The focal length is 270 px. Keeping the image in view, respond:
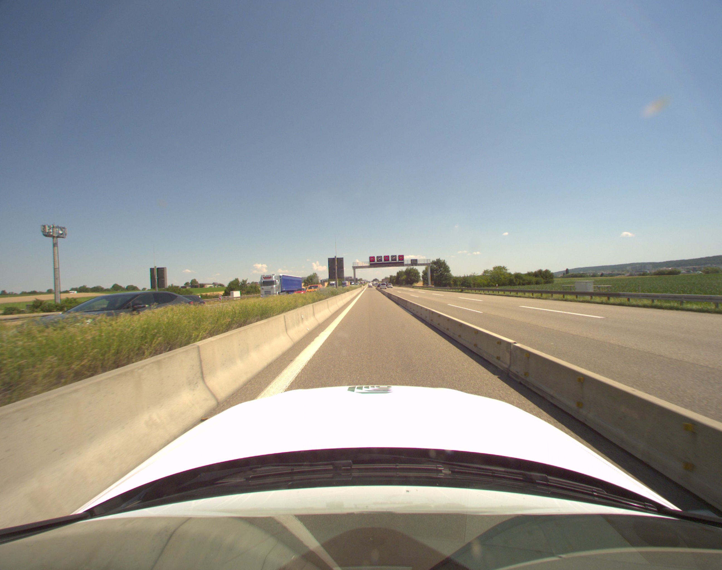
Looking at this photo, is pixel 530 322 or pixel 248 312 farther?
pixel 530 322

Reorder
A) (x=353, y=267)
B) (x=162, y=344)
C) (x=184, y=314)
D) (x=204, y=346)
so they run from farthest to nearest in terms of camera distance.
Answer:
(x=353, y=267) > (x=184, y=314) > (x=204, y=346) > (x=162, y=344)

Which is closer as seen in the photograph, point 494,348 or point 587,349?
point 494,348

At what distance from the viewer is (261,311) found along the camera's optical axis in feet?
22.9

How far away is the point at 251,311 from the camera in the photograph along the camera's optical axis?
22.5ft

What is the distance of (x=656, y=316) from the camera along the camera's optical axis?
36.8 ft

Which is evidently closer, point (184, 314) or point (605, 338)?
point (184, 314)

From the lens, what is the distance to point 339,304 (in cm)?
1861

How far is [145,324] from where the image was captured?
395 cm

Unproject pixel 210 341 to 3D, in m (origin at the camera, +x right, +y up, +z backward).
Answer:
(-2.17, -0.79, -3.76)

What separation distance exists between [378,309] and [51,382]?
15.1 meters

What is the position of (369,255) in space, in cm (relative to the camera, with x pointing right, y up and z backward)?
(84, 739, -7113)

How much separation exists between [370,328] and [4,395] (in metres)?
8.06

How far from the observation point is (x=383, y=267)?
71883 mm

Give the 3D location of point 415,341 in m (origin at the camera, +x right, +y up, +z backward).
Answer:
(1.31, -1.52, -7.19)

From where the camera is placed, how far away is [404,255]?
7072 centimetres

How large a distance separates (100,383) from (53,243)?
376ft

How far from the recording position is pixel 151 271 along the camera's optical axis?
32.5m

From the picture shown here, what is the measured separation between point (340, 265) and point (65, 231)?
98.0 m

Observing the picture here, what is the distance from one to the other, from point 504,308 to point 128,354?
662 inches

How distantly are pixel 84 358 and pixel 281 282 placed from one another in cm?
4356

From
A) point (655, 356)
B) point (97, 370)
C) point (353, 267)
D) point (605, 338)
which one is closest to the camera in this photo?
point (97, 370)

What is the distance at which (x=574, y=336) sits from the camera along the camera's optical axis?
24.6 feet
